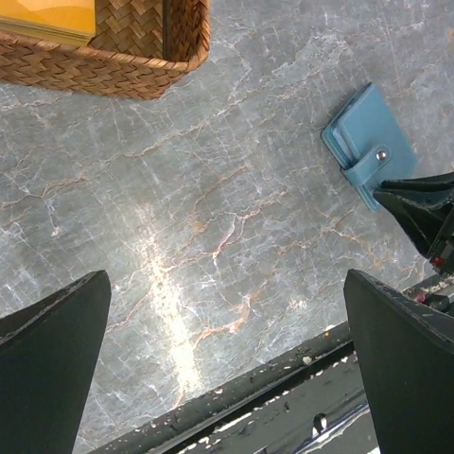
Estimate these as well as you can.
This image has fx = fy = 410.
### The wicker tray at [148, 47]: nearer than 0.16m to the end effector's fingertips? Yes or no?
no

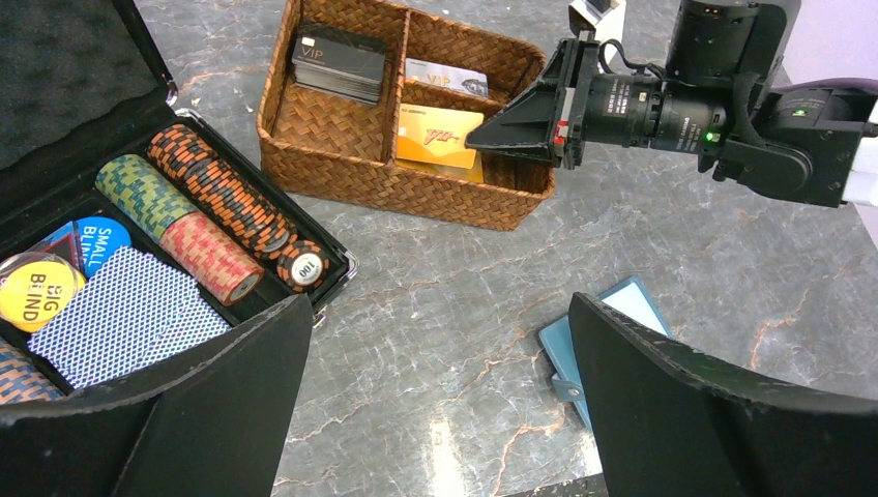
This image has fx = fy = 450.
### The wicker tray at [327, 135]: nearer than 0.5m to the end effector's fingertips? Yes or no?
yes

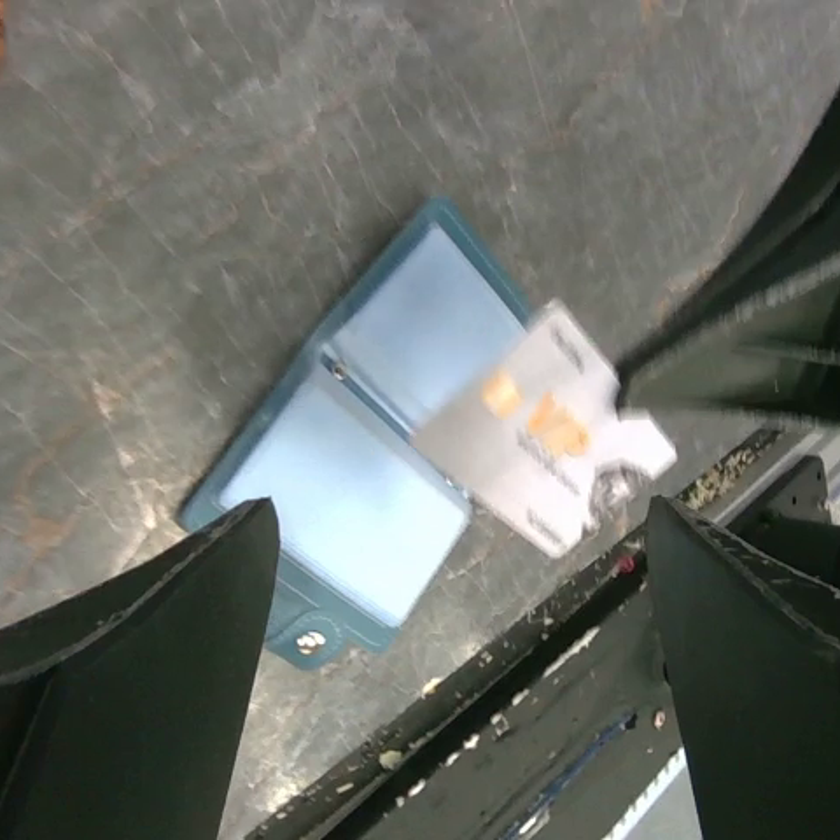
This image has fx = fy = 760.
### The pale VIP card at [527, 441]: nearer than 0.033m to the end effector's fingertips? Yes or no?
no

